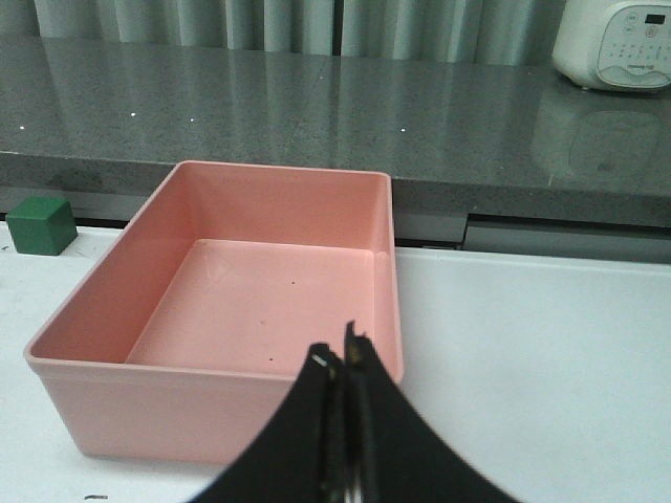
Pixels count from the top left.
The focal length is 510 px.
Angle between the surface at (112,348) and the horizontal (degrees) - 87°
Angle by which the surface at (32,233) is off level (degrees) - 89°
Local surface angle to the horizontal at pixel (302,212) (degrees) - 90°
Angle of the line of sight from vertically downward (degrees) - 57°
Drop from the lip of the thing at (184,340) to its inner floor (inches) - 4 inches
